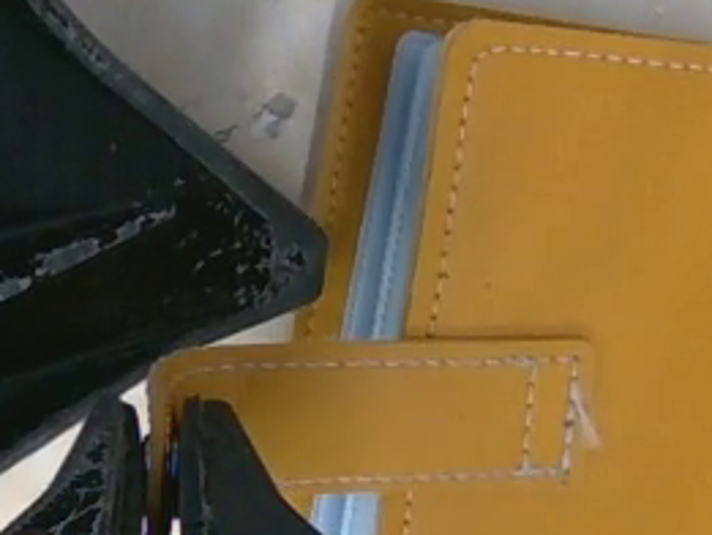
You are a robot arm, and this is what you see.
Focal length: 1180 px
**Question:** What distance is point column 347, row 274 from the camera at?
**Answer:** 19.7 cm

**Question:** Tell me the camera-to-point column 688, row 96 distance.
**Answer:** 16.6 cm

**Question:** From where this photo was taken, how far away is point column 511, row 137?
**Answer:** 15.7 cm

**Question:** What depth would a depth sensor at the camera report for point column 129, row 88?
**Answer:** 14.3 cm

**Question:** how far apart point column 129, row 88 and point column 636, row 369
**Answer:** 8.2 cm

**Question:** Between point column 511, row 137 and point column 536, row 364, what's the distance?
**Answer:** 3.1 cm

